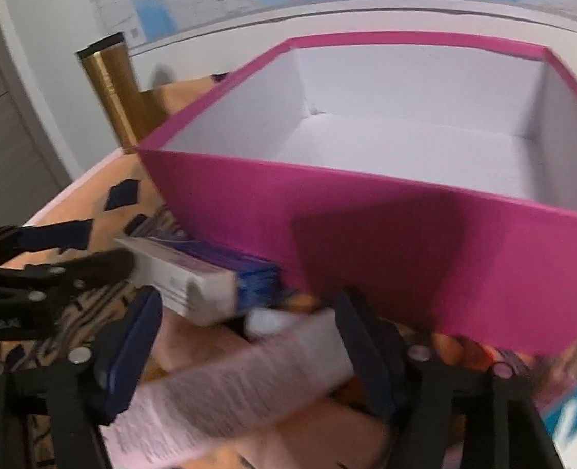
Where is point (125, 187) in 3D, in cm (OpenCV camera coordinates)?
(-21.1, -6.0, 37.0)

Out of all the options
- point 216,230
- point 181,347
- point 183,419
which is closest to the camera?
point 183,419

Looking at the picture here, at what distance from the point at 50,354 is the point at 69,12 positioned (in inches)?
33.37

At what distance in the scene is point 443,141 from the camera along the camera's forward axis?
286mm

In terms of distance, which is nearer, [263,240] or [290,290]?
[263,240]

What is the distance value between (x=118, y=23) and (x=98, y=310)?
2.010 ft

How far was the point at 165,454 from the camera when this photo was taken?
0.109m

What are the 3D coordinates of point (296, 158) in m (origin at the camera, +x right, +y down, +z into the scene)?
(0.009, -0.077, 0.320)

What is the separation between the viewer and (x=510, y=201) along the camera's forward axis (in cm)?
8.8

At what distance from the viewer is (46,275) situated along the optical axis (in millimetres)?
110

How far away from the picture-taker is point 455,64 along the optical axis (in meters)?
0.248

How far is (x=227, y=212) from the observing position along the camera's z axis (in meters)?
0.182

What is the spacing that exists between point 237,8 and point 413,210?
42.6 centimetres

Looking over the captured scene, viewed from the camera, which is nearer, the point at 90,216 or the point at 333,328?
the point at 333,328

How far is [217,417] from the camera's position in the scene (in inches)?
4.60

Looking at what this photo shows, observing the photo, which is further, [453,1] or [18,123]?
[18,123]

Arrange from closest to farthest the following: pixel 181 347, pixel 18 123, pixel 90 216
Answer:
pixel 181 347 → pixel 90 216 → pixel 18 123

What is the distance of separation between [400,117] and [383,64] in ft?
0.211

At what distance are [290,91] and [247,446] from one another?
33.8cm

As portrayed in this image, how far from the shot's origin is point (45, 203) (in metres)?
1.104

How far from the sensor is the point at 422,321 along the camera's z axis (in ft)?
0.543

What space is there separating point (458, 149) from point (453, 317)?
0.196 m

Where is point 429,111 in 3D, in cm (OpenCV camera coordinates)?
(15.7, -12.9, 30.2)
